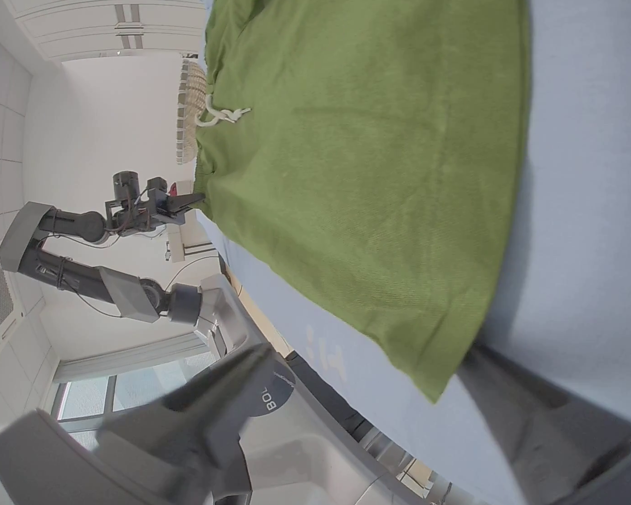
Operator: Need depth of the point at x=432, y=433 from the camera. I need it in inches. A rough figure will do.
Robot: It's about 4 in away.
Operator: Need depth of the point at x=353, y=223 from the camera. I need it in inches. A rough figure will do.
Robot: It's about 4 in away.
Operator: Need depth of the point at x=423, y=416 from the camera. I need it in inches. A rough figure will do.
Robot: It's about 4 in away.
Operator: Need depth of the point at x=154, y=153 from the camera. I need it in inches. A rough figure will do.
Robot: It's about 112 in away.
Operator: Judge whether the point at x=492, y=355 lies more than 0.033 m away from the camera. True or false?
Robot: True
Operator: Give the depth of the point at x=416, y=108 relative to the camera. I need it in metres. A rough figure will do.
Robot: Estimated at 0.06 m.
